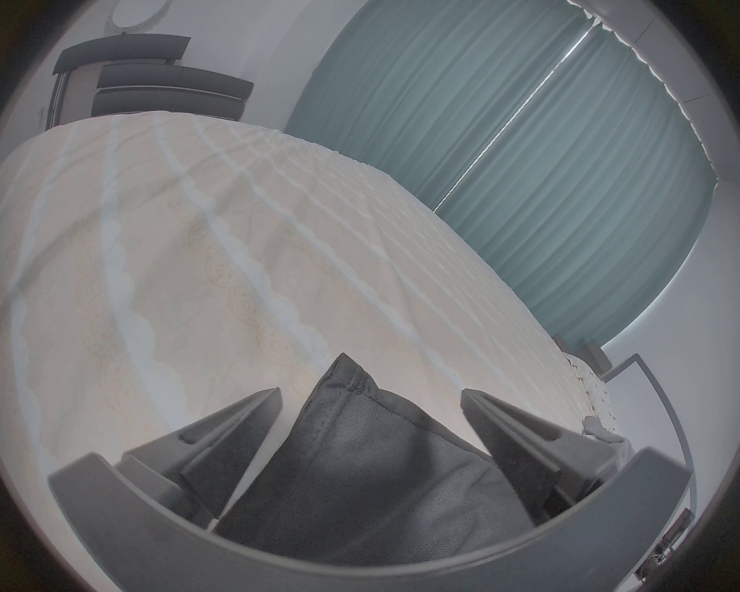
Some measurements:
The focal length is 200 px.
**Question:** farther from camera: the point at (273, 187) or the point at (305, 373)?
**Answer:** point at (273, 187)

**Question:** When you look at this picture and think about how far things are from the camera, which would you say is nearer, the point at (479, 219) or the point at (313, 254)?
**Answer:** point at (313, 254)

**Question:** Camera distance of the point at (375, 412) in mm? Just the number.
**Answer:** 102

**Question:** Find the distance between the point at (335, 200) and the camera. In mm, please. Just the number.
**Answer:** 292

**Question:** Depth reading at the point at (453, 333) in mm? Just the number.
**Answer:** 222

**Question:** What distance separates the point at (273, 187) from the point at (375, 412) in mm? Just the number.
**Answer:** 256

